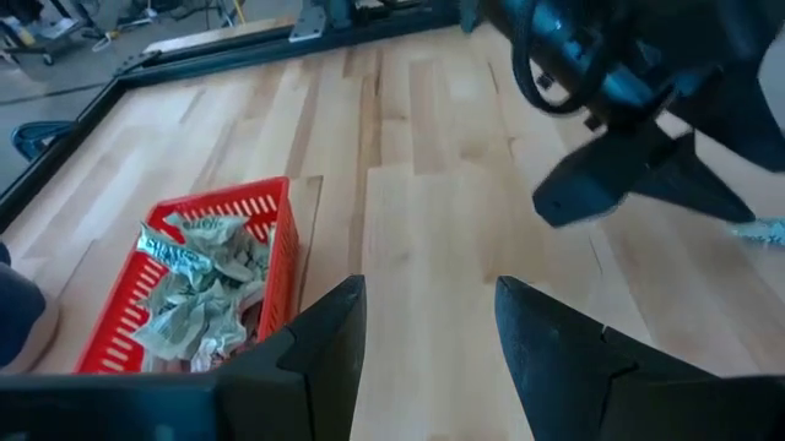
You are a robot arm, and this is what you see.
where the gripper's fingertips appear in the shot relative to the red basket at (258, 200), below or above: below
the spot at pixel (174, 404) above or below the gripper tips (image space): below
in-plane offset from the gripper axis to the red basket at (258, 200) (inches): left by 4.6; down by 1.3
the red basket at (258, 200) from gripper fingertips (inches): 9.2
